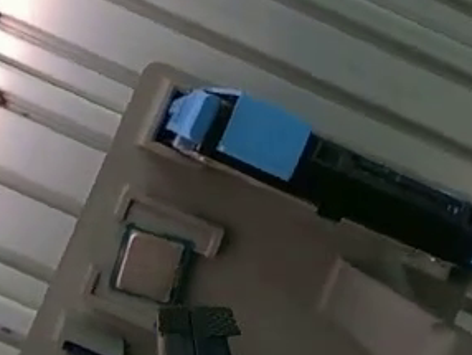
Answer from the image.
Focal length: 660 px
Operator: Would you say the small square processor chip at (149, 261) is wider than 2 cm?
(A) Yes
(B) No
Robot: (A)
Operator: Which is closer: the small square processor chip at (149, 261), the disk at (334, 175)?
(A) the small square processor chip
(B) the disk
Robot: (B)
